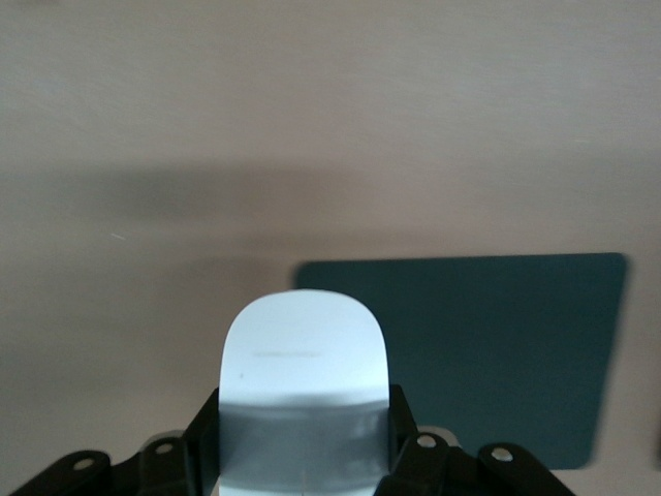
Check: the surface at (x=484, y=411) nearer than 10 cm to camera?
No
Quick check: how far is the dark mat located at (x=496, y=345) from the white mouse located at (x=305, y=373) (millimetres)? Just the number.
163
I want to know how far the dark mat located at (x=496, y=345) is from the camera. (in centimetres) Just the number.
25.5
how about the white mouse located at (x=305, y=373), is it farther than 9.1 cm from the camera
Yes
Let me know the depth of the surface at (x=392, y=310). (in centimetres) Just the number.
24.8
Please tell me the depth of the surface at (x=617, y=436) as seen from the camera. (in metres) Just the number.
0.276
